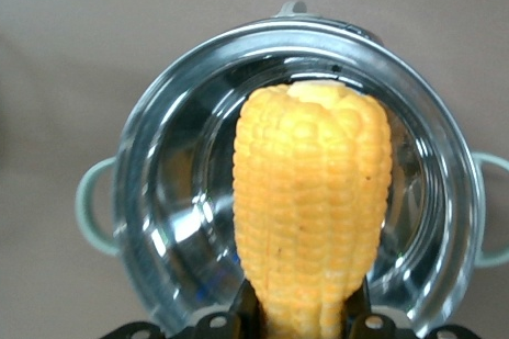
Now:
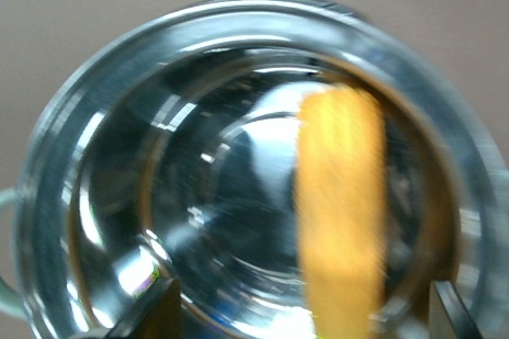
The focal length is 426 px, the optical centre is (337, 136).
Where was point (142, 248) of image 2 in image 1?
[195, 207]
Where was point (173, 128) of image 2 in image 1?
[228, 117]
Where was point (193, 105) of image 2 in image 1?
[243, 100]
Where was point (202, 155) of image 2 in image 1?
moved
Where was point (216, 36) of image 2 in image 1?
[261, 47]
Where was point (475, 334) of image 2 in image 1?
on the gripper
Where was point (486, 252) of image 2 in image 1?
[460, 216]
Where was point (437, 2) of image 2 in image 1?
[441, 22]
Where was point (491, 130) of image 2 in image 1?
[487, 130]
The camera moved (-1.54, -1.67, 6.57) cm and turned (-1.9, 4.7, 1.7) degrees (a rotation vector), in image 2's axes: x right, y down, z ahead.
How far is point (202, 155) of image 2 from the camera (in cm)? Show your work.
Match in image 1: it moved, so can't triangulate
Estimated depth ≈ 28.0 cm
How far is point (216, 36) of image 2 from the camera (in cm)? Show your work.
Match in image 1: (261, 47)
Lens distortion: small
With the camera's turn undone = (261, 47) rotated by (1.9, -4.7, -1.7) degrees = (221, 33)
Parallax in x = 221 - 216 = 5 px, too small to triangulate
Estimated depth ≈ 19.4 cm
